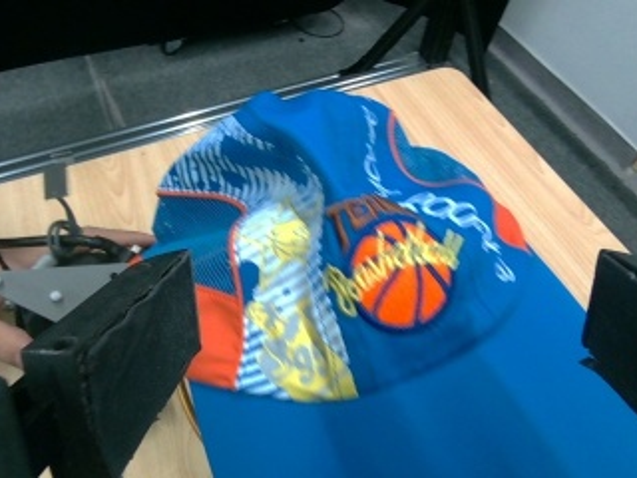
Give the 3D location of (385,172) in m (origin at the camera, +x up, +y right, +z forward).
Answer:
(0.029, 0.030, 0.190)

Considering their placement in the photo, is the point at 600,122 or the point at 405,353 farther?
the point at 600,122

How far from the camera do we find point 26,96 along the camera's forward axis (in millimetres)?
1402

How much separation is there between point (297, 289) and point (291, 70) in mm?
1521

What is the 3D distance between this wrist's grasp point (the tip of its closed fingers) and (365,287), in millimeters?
16

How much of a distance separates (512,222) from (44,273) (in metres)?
0.248

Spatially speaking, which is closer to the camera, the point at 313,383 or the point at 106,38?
the point at 313,383

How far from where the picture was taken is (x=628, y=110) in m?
1.294

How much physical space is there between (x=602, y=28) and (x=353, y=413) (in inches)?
62.88

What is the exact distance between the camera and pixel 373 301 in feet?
0.411

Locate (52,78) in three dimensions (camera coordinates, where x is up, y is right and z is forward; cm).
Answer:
(51.5, -84.8, 145.0)

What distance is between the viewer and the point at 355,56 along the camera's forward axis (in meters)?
1.602

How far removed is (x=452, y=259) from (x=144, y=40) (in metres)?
1.533

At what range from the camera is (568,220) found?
471mm

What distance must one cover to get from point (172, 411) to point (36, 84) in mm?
1469

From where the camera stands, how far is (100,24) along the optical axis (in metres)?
1.304

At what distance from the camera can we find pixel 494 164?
1.677ft

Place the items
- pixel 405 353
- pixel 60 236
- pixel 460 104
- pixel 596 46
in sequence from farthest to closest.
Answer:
pixel 596 46 > pixel 460 104 > pixel 60 236 > pixel 405 353

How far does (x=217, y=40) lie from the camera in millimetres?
1600

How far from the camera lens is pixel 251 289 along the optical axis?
0.151m

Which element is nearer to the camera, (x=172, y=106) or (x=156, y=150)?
(x=156, y=150)

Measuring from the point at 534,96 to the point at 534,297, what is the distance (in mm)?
1650

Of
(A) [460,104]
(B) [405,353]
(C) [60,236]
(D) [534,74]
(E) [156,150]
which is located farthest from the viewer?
(D) [534,74]

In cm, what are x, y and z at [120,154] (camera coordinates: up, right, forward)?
(9.3, -21.7, 49.4)

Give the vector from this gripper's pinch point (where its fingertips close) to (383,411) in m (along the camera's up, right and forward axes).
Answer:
(-0.043, 0.001, 0.016)

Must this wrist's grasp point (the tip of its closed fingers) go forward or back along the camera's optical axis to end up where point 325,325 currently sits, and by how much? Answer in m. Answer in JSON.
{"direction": "forward", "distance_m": 0.023}

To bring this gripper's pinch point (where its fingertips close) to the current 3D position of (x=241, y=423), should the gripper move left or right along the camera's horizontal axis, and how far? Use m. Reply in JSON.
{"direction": "left", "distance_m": 0.043}
